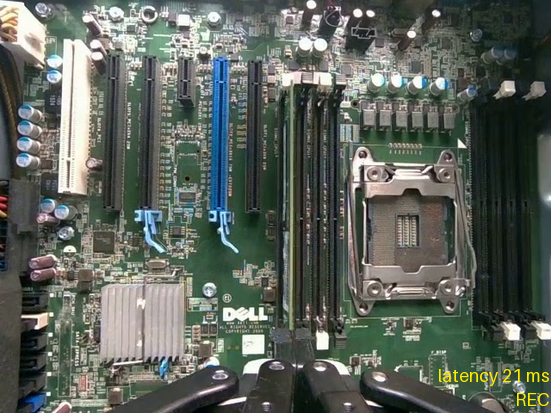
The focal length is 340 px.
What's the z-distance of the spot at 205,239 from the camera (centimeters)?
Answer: Approx. 20.5 cm
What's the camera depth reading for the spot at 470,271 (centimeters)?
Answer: Approx. 21.5 cm
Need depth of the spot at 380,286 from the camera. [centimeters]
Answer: Approx. 20.7 cm
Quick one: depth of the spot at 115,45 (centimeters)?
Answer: Approx. 20.4 cm
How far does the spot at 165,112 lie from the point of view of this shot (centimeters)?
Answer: Approx. 20.7 cm
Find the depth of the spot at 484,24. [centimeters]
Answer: Approx. 22.8 cm
